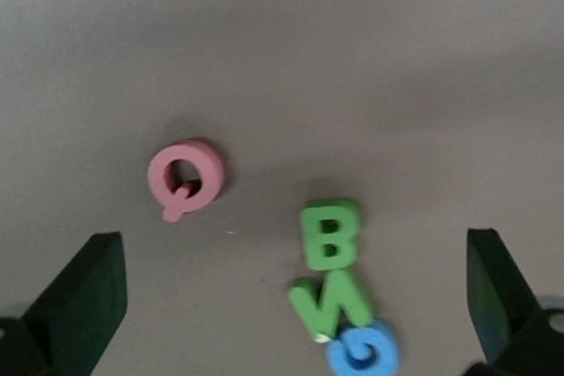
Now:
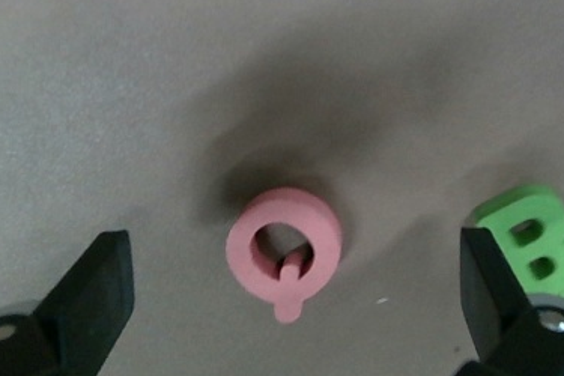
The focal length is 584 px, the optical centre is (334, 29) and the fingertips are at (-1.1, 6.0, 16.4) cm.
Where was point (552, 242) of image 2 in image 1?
[342, 238]
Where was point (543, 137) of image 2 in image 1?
[363, 175]
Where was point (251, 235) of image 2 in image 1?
[168, 162]
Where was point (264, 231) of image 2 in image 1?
[177, 163]
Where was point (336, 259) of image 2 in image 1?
[213, 195]
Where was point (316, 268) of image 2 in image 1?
[199, 195]
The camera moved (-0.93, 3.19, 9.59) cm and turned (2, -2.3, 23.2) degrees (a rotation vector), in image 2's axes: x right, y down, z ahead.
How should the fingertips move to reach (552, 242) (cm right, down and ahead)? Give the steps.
In image 1: (342, 238)
Lens distortion: small
With the camera's turn undone = (342, 238) rotated by (-2, 2.3, -23.2) degrees = (452, 236)
Parallax in x = 452 - 552 = -100 px
Pixels from centre = 452 - 334 = 118 px
Depth = (focal length × move right - pixels from centre × move ahead) / parallax = (584 × (-0.93) - 118 × 9.59) / (-100) = (-543.12 - 1131.62) / (-100) = -1674.74 / (-100) = 16.7 cm
Right of the camera = (x - centre x) × depth / focal length = (552 - 334) × 16.7 / 584 = 6.2 cm
Down from the camera = (y - centre y) × depth / focal length = (242 - 29) × 16.7 / 584 = 6.1 cm
Offset = (right, down, depth) - fingertips = (6.2, 6.1, 16.7) - (-1.1, 6.0, 16.4) = (7.3, 0.1, 0.3) cm
Would the fingertips close on that exact spot? no
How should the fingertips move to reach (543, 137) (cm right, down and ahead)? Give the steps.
In image 1: (363, 175)
Lens distortion: small
With the camera's turn undone = (363, 175) rotated by (-2, 2.3, -23.2) degrees = (446, 169)
Parallax in x = 446 - 543 = -97 px
Pixels from centre = 446 - 334 = 112 px
Depth = (focal length × move right - pixels from centre × move ahead) / parallax = (584 × (-0.93) - 112 × 9.59) / (-97) = (-543.12 - 1074.08) / (-97) = -1617.2 / (-97) = 16.7 cm
Right of the camera = (x - centre x) × depth / focal length = (543 - 334) × 16.7 / 584 = 6.0 cm
Down from the camera = (y - centre y) × depth / focal length = (137 - 29) × 16.7 / 584 = 3.1 cm
Offset = (right, down, depth) - fingertips = (6.0, 3.1, 16.7) - (-1.1, 6.0, 16.4) = (7.1, -2.9, 0.3) cm
Would the fingertips close on that exact spot? no
